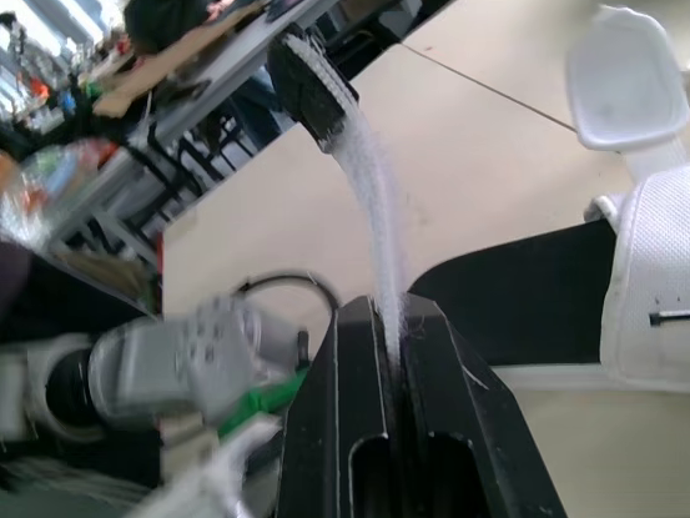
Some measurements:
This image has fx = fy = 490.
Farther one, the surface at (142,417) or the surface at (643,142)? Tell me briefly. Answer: Probably the surface at (142,417).
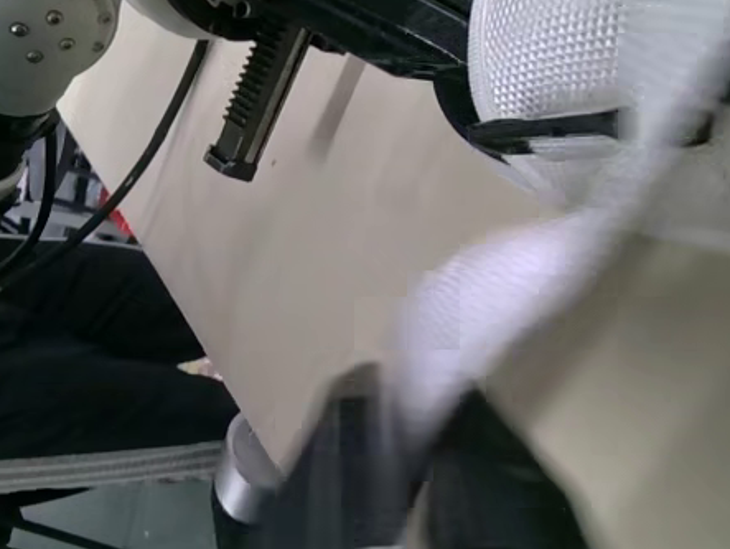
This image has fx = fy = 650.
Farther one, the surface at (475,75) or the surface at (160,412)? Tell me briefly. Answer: Probably the surface at (160,412).
